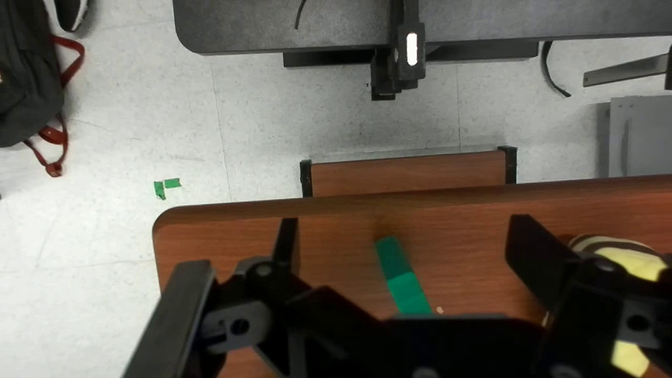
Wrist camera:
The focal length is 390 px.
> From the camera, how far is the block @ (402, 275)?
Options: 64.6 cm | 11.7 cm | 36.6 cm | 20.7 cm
20.7 cm
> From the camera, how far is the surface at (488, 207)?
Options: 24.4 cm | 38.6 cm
24.4 cm
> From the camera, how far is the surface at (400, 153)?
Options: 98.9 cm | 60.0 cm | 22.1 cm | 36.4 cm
98.9 cm
